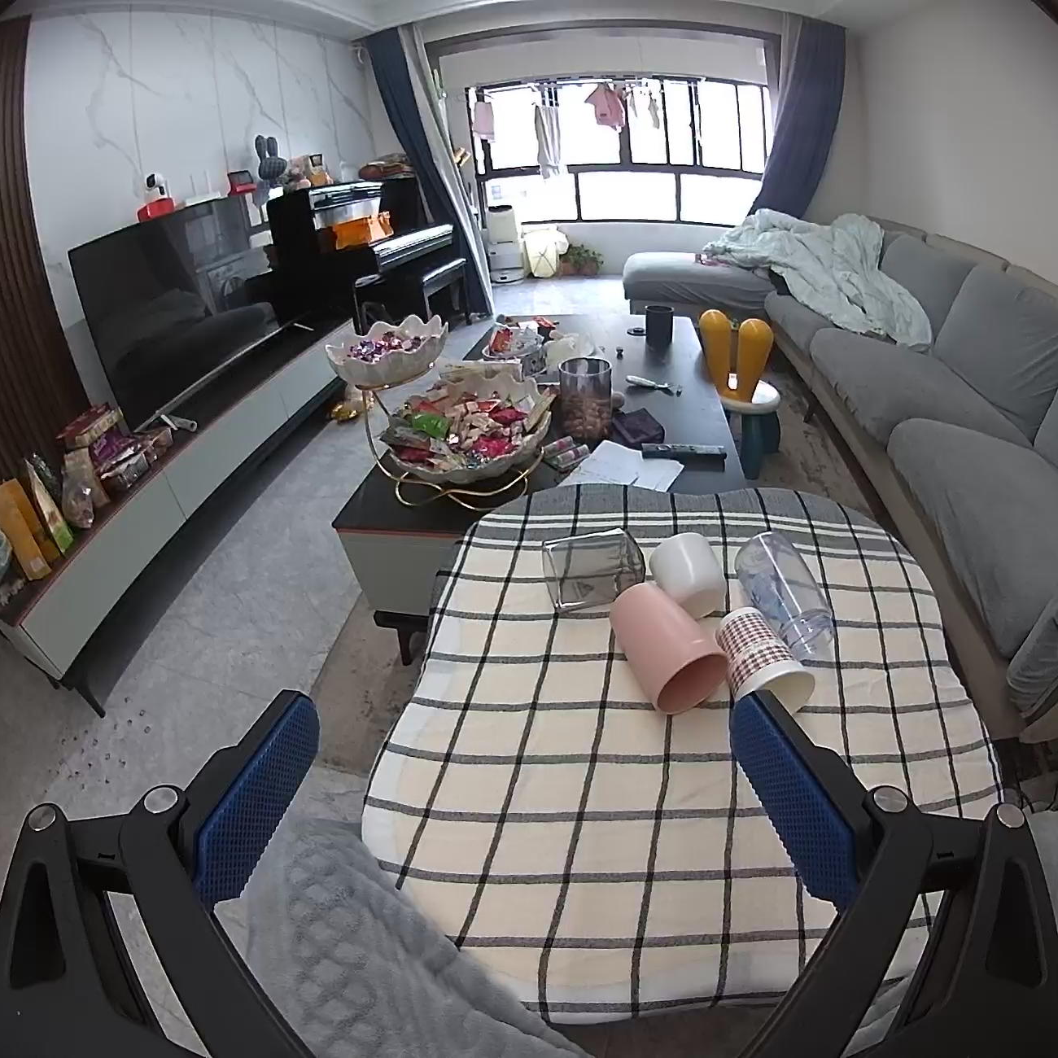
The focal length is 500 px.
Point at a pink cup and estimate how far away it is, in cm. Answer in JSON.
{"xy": [677, 662], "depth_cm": 37.1}
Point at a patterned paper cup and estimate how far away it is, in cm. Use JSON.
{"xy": [758, 655], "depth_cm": 37.6}
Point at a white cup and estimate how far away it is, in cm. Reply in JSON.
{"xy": [686, 567], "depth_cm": 46.1}
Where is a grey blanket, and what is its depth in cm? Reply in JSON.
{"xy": [388, 956], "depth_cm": 24.8}
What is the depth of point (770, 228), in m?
2.20
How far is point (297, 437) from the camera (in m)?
2.04
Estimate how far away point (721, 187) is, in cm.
347.4
